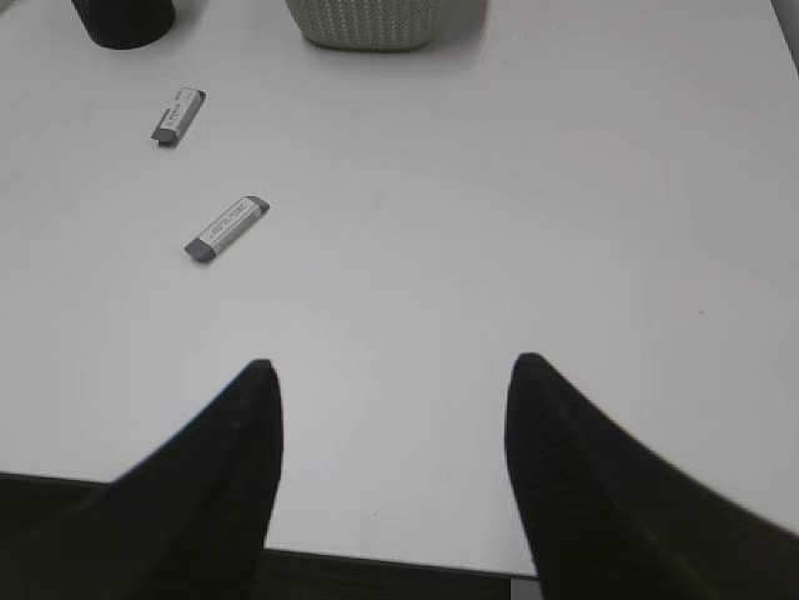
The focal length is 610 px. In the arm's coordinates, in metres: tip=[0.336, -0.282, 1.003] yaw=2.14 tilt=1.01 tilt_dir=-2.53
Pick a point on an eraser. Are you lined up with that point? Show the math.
Eraser: pixel (176, 119)
Going straight down, the gripper lands at: (422, 575)
Gap right in the picture: about -0.173 m
Gap up in the picture: about 0.317 m
Picture right, in the arm's axes = (cos(yaw), sin(yaw)) = (cos(2.14), sin(2.14)) = (-0.539, 0.842)
Picture up, in the arm's axes = (-sin(yaw), cos(yaw)) = (-0.842, -0.539)
Move = gap right * picture right + gap up * picture up = -0.173 * (-0.539, 0.842) + 0.317 * (-0.842, -0.539) = (-0.174, -0.317) m
Goal = tip + move = (0.336, -0.282) + (-0.174, -0.317) = (0.162, -0.599) m
Length of the move = sqrt((-0.174)^2 + (-0.317)^2) = 0.362 m
Lined up (within 0.02 m)? 0.362 >= 0.02, so no
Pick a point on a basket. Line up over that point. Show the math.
Basket: pixel (390, 25)
Going straight down, the gripper lands at: (422, 575)
Gap right in the picture: about -0.009 m
Gap up in the picture: about 0.393 m
Picture right, in the arm's axes = (cos(yaw), sin(yaw)) = (cos(2.14), sin(2.14)) = (-0.539, 0.842)
Picture up, in the arm's axes = (-sin(yaw), cos(yaw)) = (-0.842, -0.539)
Move = gap right * picture right + gap up * picture up = -0.009 * (-0.539, 0.842) + 0.393 * (-0.842, -0.539) = (-0.326, -0.219) m
Goal = tip + move = (0.336, -0.282) + (-0.326, -0.219) = (0.010, -0.501) m
Length of the move = sqrt((-0.326)^2 + (-0.219)^2) = 0.393 m
Lined up already (within 0.02 m)? 0.393 >= 0.02, so no
